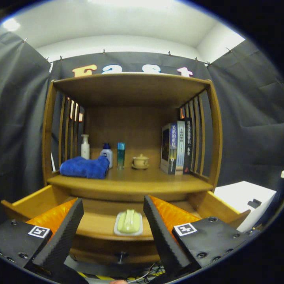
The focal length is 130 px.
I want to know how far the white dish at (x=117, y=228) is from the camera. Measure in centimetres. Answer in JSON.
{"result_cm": 26.5}

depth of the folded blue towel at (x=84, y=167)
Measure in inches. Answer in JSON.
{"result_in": 15.9}

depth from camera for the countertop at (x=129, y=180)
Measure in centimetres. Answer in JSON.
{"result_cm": 43.8}

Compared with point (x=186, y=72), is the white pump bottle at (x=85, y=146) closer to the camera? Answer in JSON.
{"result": true}

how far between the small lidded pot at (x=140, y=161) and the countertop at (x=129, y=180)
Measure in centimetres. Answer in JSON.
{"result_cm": 20.3}

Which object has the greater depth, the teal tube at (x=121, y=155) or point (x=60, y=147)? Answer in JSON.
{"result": "teal tube at (x=121, y=155)"}

